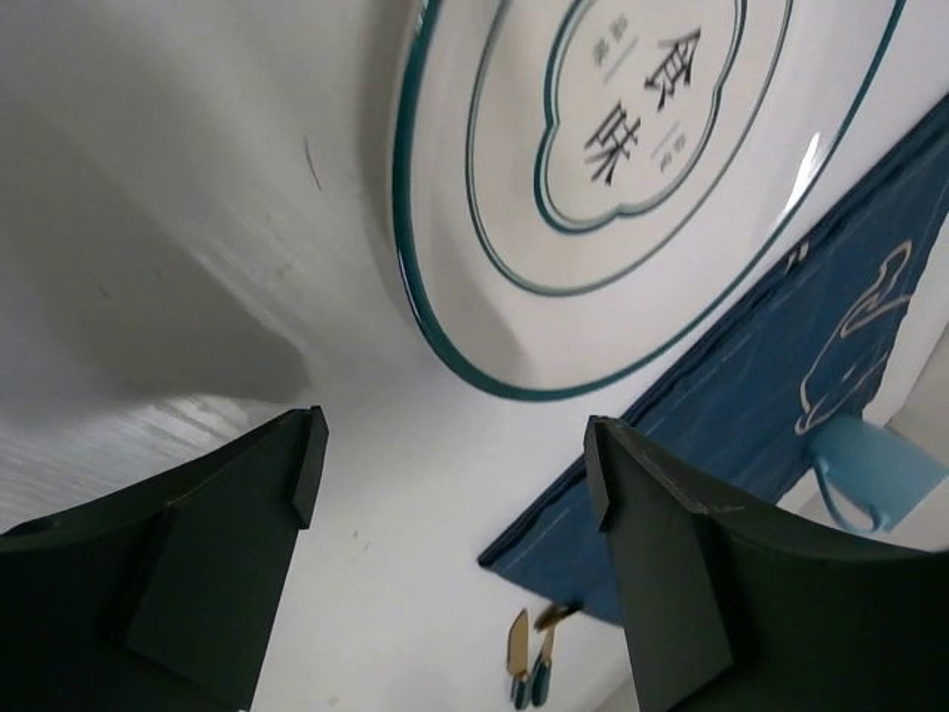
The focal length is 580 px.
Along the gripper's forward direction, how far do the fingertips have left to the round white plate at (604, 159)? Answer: 0.068 meters ahead.
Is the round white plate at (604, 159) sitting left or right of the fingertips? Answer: Pretty sure it's right.
